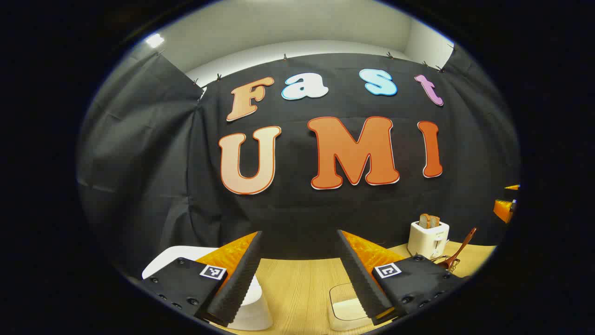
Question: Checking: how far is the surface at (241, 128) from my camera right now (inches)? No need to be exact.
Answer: 26 inches

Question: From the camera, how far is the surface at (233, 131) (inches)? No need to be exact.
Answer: 26 inches

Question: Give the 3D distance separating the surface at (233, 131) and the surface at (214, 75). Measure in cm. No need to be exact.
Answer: 83 centimetres

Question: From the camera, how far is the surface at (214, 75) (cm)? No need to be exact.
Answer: 87 centimetres

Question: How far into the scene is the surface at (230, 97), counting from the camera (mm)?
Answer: 747 millimetres

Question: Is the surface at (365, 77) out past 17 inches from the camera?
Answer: yes

